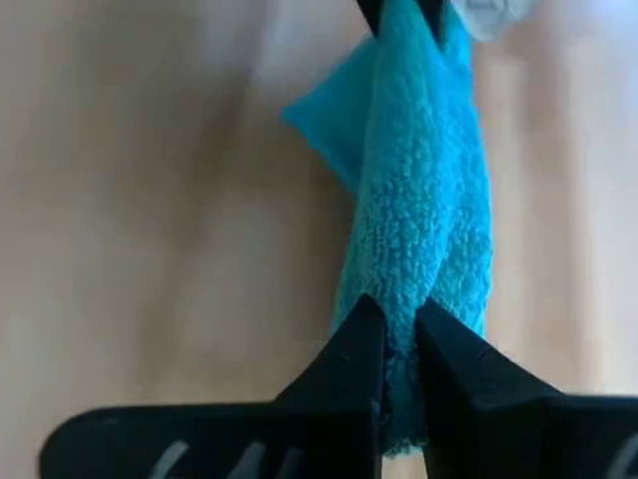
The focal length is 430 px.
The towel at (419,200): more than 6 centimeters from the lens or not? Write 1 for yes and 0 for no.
1
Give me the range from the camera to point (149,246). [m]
0.141
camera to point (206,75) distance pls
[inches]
6.5
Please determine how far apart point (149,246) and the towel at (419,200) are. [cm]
8.7
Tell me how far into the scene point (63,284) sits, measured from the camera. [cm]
13.0
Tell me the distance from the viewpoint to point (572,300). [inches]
7.8
